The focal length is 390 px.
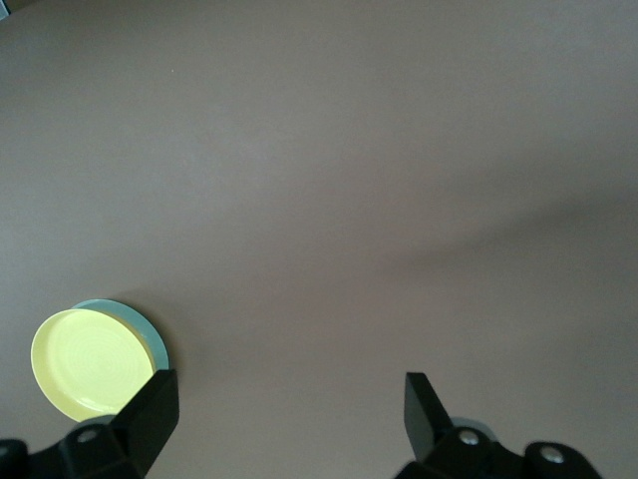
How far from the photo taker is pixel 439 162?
44.6 centimetres

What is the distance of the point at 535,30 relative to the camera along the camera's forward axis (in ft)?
1.32

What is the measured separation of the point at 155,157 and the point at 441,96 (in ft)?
1.18

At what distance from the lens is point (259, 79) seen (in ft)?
1.49

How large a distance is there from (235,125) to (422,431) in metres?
0.43

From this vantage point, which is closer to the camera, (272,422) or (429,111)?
(429,111)

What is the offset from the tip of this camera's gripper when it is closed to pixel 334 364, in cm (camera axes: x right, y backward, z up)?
(2.8, -36.1, -10.9)

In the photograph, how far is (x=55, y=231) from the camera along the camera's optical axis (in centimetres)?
54.2

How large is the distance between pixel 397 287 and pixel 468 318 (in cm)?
9.7

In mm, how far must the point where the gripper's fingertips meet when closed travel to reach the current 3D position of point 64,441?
85

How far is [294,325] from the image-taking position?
1.710 feet

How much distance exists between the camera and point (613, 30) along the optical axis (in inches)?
15.47

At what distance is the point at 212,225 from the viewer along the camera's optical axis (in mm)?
505

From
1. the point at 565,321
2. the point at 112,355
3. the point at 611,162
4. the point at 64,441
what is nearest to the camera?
the point at 64,441

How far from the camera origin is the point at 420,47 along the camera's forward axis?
422mm

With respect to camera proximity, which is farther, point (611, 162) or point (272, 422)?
point (272, 422)

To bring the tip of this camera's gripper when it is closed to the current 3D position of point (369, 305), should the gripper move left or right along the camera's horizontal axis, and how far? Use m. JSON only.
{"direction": "right", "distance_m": 0.072}

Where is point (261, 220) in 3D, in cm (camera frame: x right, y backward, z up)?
(-7.6, -49.4, 2.7)

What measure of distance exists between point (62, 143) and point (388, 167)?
430 mm

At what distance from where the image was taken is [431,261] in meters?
0.47

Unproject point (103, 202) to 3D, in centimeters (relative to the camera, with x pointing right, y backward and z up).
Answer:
(-29.7, -52.0, 5.3)

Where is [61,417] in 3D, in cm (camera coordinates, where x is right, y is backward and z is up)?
(-42.1, -61.8, -28.6)

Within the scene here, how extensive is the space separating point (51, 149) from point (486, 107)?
1.820ft

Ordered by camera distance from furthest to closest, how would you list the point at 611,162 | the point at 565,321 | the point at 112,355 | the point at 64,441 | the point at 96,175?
the point at 112,355 → the point at 96,175 → the point at 565,321 → the point at 611,162 → the point at 64,441

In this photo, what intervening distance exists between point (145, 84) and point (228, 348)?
36.5 centimetres

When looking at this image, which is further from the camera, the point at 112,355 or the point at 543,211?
the point at 112,355

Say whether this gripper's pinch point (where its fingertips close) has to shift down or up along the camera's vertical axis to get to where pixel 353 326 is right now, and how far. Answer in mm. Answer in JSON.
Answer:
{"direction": "down", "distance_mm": 53}
